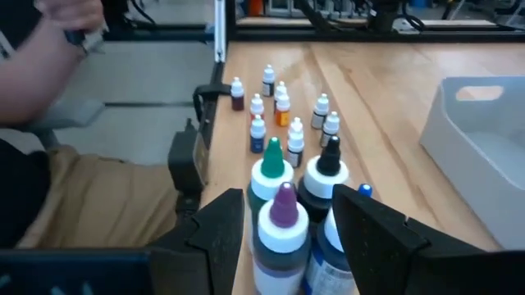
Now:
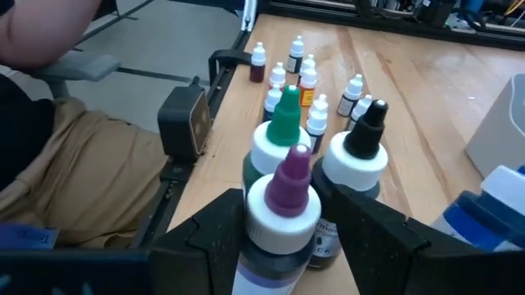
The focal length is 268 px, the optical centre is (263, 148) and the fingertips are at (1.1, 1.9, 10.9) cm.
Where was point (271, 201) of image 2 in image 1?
[273, 219]
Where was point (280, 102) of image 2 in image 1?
[267, 149]
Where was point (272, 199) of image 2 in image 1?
[274, 218]
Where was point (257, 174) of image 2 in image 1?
[259, 200]
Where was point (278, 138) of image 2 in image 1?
[270, 173]
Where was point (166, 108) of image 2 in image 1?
[172, 153]
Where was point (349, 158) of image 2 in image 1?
[322, 177]
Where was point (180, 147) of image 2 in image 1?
[188, 183]
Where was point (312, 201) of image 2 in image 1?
[301, 214]
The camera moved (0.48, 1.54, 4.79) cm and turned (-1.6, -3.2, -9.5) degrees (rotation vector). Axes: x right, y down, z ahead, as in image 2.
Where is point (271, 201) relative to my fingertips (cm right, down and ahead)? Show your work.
Match in image 1: (273, 219)
Lens distortion: small
With the camera's turn undone = (273, 219) rotated by (1.6, 3.2, 9.5) degrees = (277, 213)
Shift in y = 213 - 201 = 12 px
Pixels from centre = 213 - 148 = 65 px
Depth = (focal length · move down - pixels from centre · move ahead) / shift = (268 · 1.54 - 65 · 4.79) / 12 = (412.72 - 311.35) / 12 = 101.37 / 12 = 8.4 cm
Right of the camera = (x - centre x) · depth / focal length = (271 - 263) · 8.4 / 268 = 0.3 cm
Down from the camera = (y - centre y) · depth / focal length = (201 - 148) · 8.4 / 268 = 1.7 cm
From the fingertips = (right, down, depth) - fingertips = (0.3, 1.7, 8.4) - (1.1, 1.9, 10.9) = (-0.8, -0.2, -2.5) cm
Would closing now pinch that exact spot? yes
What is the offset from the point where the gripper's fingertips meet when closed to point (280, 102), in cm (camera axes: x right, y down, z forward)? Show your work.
Match in image 1: (267, 149)
Lens distortion: small
With the camera's turn undone = (267, 149) rotated by (1.6, 3.2, 9.5) degrees = (282, 143)
Shift in y = 143 - 102 = 41 px
Pixels from centre = 143 - 148 = -5 px
Depth = (focal length · move down - pixels from centre · move ahead) / shift = (268 · 1.54 - (-5) · 4.79) / 41 = (412.72 - (-23.95)) / 41 = 436.67 / 41 = 10.7 cm
Right of the camera = (x - centre x) · depth / focal length = (280 - 263) · 10.7 / 268 = 0.7 cm
Down from the camera = (y - centre y) · depth / focal length = (102 - 148) · 10.7 / 268 = -1.8 cm
From the fingertips = (right, down, depth) - fingertips = (0.7, -1.8, 10.7) - (1.1, 1.9, 10.9) = (-0.4, -3.7, -0.2) cm
Would closing now pinch that exact spot? no
